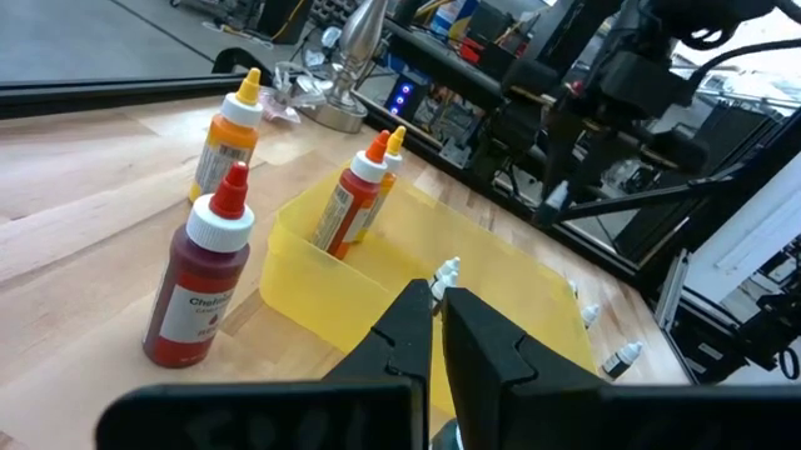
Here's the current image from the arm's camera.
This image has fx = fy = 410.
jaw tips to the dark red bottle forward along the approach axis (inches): 3.0
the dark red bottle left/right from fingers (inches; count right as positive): -4.2
